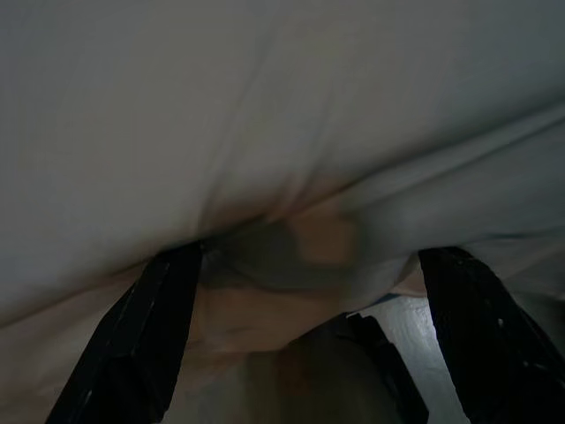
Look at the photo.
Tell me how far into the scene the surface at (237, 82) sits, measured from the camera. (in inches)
2.7 inches
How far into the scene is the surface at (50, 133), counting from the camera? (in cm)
7.1 centimeters
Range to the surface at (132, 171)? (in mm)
74 millimeters
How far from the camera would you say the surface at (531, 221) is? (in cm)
9.7 centimeters
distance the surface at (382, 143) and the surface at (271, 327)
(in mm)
85 millimeters
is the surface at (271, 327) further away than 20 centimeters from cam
no
